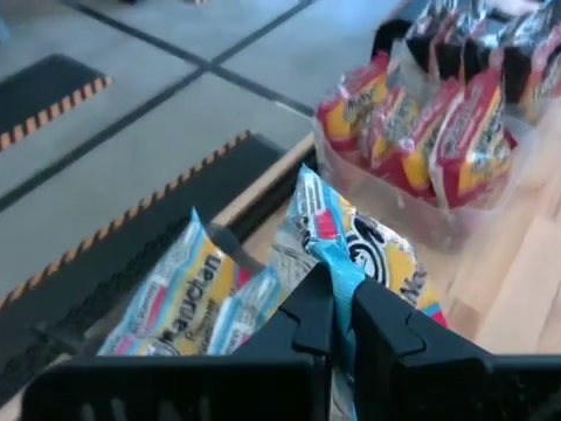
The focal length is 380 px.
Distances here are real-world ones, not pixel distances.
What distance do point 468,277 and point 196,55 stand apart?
215.6 centimetres

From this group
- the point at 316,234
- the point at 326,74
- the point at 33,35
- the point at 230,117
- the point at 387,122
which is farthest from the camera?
the point at 33,35

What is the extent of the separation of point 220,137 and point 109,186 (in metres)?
0.510

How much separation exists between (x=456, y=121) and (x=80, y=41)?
2.568 m

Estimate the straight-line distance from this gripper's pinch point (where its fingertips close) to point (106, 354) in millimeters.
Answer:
188

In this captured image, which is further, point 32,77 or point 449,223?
point 32,77

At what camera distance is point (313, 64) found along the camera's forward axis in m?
2.082

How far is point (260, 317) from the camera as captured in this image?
236mm

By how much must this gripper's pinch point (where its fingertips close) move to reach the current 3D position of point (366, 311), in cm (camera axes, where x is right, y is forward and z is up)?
(0.1, -3.5, 0.0)

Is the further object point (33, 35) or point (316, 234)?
point (33, 35)

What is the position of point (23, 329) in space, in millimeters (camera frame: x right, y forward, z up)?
(-798, 1206, -370)

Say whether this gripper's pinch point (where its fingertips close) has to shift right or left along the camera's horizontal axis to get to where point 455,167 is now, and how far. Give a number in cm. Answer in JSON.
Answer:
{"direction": "right", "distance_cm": 12.6}

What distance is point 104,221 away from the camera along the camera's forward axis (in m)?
1.458

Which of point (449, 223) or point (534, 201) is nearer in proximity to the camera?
point (449, 223)

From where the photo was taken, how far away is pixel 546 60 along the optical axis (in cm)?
40.1

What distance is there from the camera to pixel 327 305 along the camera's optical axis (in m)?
0.077

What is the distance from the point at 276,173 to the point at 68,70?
217.3 cm

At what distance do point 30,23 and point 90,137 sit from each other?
1.314 m

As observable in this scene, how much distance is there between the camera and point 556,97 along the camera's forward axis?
1.394ft

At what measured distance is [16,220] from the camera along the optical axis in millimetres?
1485

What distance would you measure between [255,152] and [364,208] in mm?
1279

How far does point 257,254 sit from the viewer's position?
1.256 feet

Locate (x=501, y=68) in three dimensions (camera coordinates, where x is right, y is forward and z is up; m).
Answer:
(0.246, 0.407, 0.158)

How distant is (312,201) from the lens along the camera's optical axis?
0.126m

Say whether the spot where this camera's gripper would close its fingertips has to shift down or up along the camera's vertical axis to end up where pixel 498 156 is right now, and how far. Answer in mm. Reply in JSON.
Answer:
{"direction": "up", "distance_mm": 68}

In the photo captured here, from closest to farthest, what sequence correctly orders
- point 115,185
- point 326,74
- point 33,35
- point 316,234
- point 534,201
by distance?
point 316,234
point 534,201
point 115,185
point 326,74
point 33,35

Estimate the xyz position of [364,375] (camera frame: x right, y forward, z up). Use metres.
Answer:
(0.017, 0.077, -0.034)
